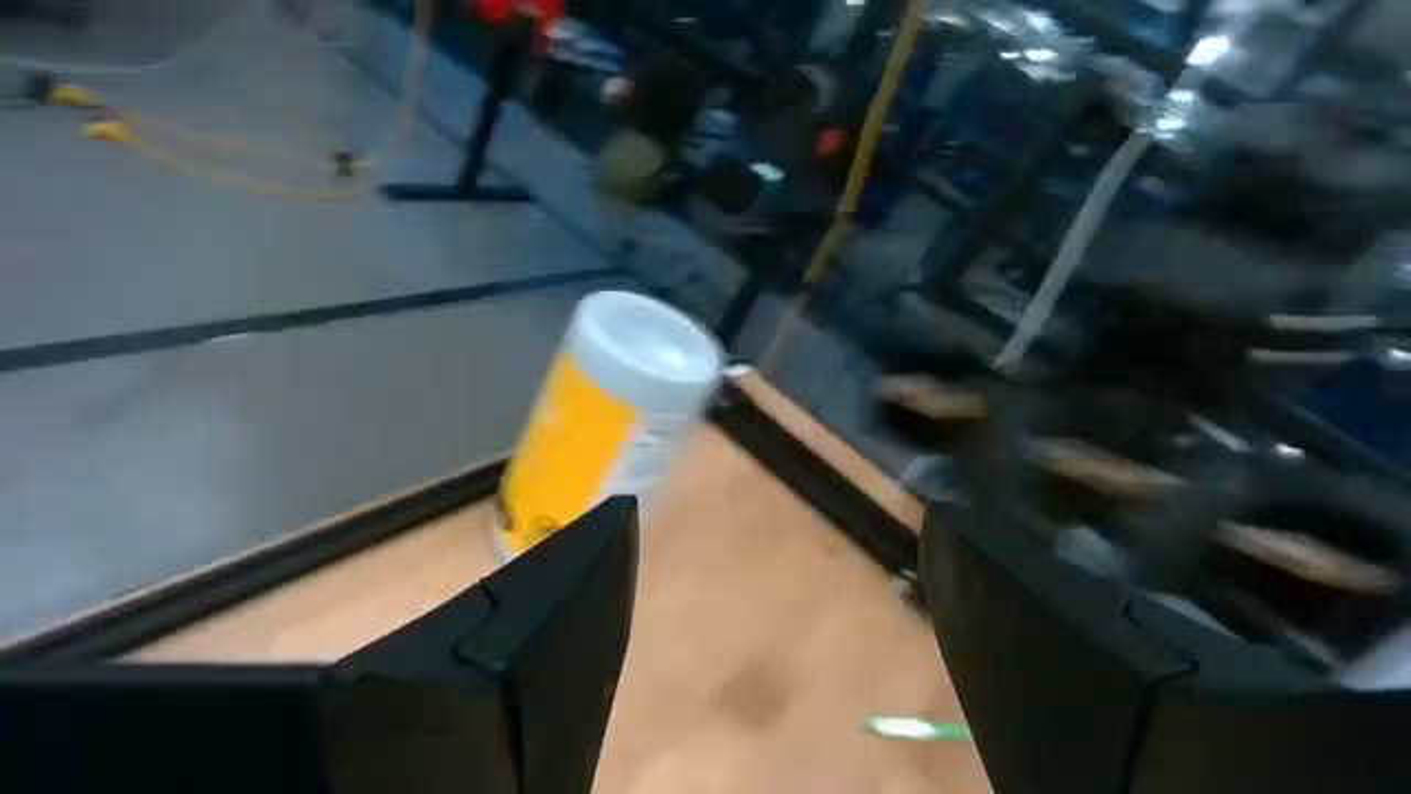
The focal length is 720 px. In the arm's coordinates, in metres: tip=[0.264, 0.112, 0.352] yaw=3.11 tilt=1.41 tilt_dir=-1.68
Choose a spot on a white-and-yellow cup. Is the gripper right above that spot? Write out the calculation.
White-and-yellow cup: at (591, 420)
Where the gripper would land: below the image
Offset right in the image ~ -0.001 m
Offset up in the image ~ 0.318 m
Image right, in the arm's axes = (cos(yaw), sin(yaw)) = (cos(3.11), sin(3.11)) = (-1.000, 0.032)
Image up, in the arm's axes = (-sin(yaw), cos(yaw)) = (-0.032, -1.000)
Move = offset right * image right + offset up * image up = -0.001 * (-1.000, 0.032) + 0.318 * (-0.032, -1.000) = (-0.009, -0.318) m
Goal = tip + move = (0.264, 0.112) + (-0.009, -0.318) = (0.255, -0.206) m
Distance to move = sqrt((-0.009)**2 + (-0.318)**2) = 0.318 m
Lined up (within 0.02 m)? 0.318 >= 0.02, so no
